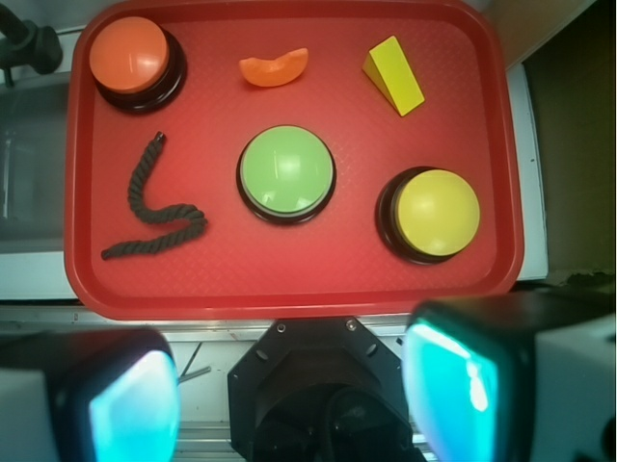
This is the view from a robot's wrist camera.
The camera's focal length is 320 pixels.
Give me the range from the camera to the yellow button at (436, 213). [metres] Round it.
0.27 m
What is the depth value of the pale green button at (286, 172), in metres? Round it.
0.27 m
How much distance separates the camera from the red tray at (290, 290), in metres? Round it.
0.30 m
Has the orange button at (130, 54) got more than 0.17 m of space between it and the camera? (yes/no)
Yes
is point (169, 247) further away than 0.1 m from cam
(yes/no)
Yes
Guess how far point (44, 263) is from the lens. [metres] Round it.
0.30 m
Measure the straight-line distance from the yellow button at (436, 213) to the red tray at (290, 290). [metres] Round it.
0.14 m
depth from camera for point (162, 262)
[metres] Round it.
0.29 m
